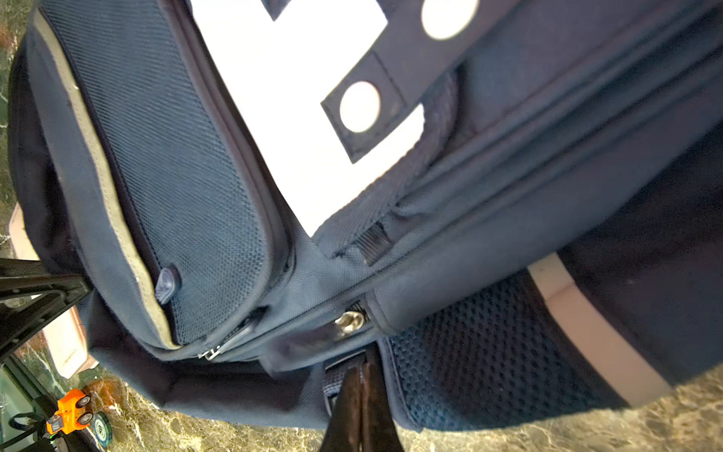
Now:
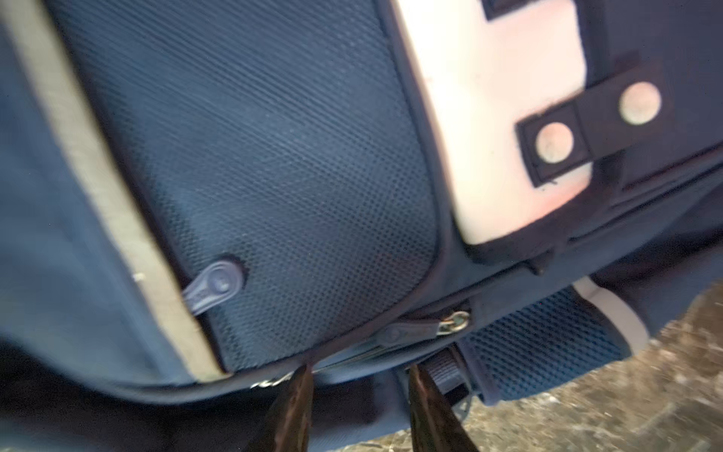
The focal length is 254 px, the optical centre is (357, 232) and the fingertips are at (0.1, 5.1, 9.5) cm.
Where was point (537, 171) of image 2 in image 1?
[350, 144]
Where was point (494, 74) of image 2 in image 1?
[289, 63]
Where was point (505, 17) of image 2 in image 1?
[289, 3]
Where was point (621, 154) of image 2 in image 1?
[457, 87]
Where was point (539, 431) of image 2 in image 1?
out of view
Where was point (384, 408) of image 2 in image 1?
[305, 401]
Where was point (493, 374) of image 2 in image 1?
[406, 390]
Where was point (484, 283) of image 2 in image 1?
[370, 280]
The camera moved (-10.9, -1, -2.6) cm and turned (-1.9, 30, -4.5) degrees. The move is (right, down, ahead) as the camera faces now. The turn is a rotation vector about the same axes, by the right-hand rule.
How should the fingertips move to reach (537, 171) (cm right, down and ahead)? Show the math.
Same point in image 1: (350, 144)
Lens distortion: small
Without the rotation = (350, 144) rotated by (1.9, -30, 4.5) degrees = (209, 113)
Shift in x = 209 - 537 = -328 px
Pixels from centre = 209 - 357 = -148 px
Depth = (focal length × move right - pixels from centre × move ahead) / shift = (254 × (-10.9) - (-148) × (-2.6)) / (-328) = (-2768.6 - 384.8) / (-328) = -3153.4 / (-328) = 9.6 cm
Right of the camera = (x - centre x) × depth / focal length = (537 - 357) × 9.6 / 254 = 6.8 cm
Down from the camera = (y - centre y) × depth / focal length = (171 - 232) × 9.6 / 254 = -2.3 cm
From the fingertips = (right, down, depth) - fingertips = (6.8, -2.3, 9.6) - (0.1, 5.1, 9.5) = (6.7, -7.4, 0.1) cm
Would closing now pinch that exact spot? no
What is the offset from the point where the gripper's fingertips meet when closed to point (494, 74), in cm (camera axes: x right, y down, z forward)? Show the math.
Same point in image 1: (289, 63)
Lens distortion: small
Without the rotation = (289, 63) rotated by (1.9, -30, 4.5) degrees = (121, -25)
Shift in x = 121 - 494 = -373 px
Pixels from centre = 121 - 357 = -236 px
Depth = (focal length × move right - pixels from centre × move ahead) / shift = (254 × (-10.9) - (-236) × (-2.6)) / (-373) = (-2768.6 - 613.6) / (-373) = -3382.2 / (-373) = 9.1 cm
Right of the camera ≈ 4.9 cm
Down from the camera ≈ -5.3 cm
From the fingertips = (right, down, depth) - fingertips = (4.9, -5.3, 9.1) - (0.1, 5.1, 9.5) = (4.8, -10.4, -0.4) cm
Would closing now pinch that exact spot? no
